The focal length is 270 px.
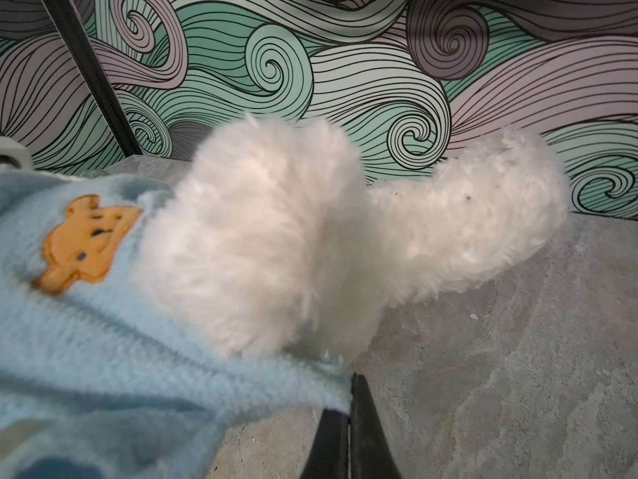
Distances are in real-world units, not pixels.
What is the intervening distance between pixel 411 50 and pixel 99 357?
51.6 cm

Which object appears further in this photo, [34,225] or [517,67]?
[517,67]

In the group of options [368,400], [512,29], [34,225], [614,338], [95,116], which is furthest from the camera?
[95,116]

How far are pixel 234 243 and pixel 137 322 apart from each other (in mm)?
50

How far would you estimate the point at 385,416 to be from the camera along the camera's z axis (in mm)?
236

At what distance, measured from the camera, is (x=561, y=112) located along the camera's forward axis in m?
0.39

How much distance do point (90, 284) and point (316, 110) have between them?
1.712 ft

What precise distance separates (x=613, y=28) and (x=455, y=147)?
0.781 ft

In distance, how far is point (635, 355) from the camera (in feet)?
0.79

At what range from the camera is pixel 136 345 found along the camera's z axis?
0.08m

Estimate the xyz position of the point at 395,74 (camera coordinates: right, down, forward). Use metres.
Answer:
(0.135, -0.268, 0.452)

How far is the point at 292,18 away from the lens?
46.9 centimetres

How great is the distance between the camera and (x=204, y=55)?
0.57 metres

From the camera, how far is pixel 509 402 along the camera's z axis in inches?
9.03

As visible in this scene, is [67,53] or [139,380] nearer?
[139,380]

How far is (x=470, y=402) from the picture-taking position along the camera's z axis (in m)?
0.23

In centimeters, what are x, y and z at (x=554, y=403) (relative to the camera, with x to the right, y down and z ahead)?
(21.4, 14.0, 22.3)

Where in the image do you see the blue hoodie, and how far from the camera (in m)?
(79, 331), 0.084 m
